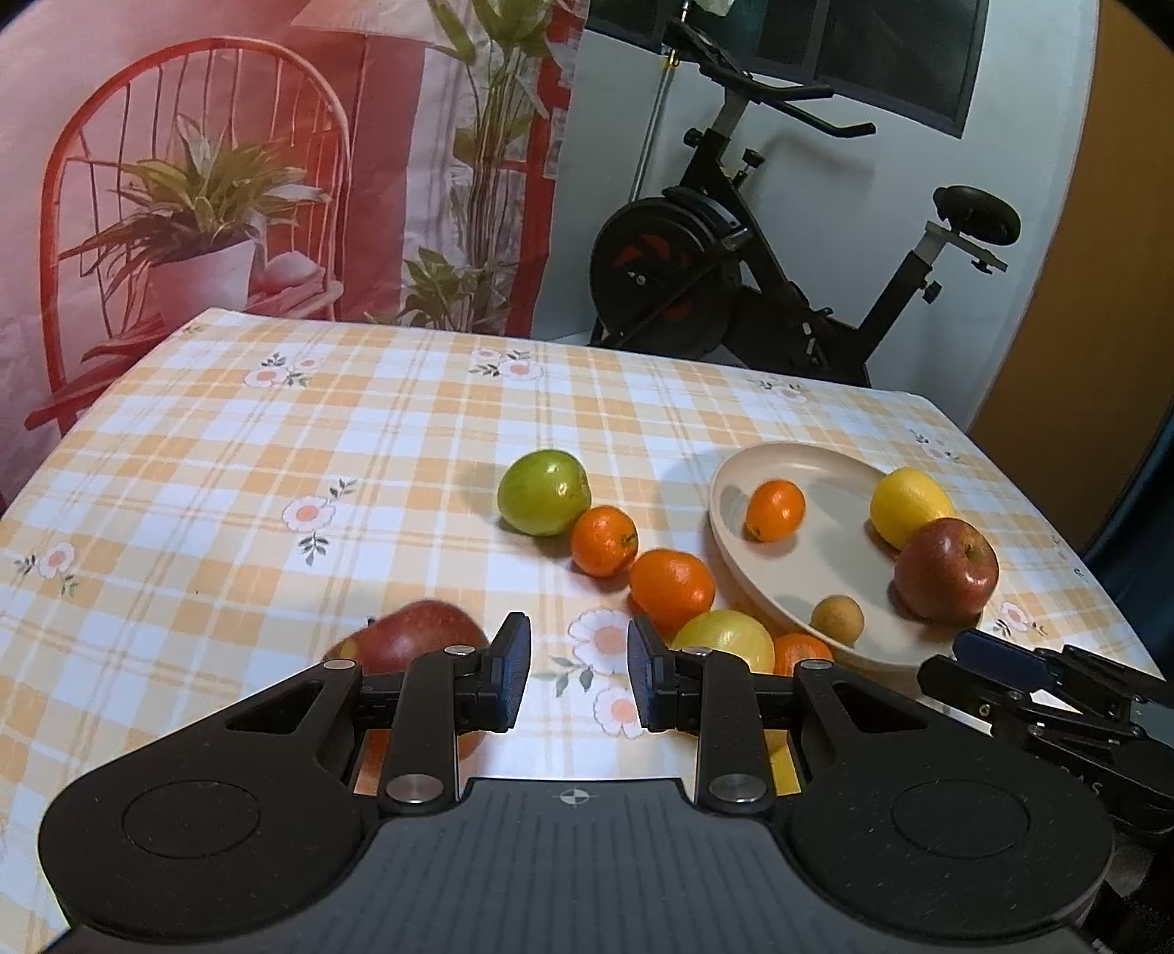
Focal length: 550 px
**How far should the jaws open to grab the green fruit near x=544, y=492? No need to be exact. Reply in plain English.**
roughly 4 centimetres

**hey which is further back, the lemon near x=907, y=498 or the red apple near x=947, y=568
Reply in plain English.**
The lemon, it's more distant.

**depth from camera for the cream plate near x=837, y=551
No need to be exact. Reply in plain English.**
Somewhere near 32 centimetres.

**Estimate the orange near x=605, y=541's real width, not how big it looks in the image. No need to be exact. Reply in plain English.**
About 3 centimetres, judging by the image.

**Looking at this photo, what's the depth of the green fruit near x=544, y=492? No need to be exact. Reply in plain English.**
About 27 centimetres from the camera.

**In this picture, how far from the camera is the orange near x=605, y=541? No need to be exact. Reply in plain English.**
Somewhere near 26 centimetres.

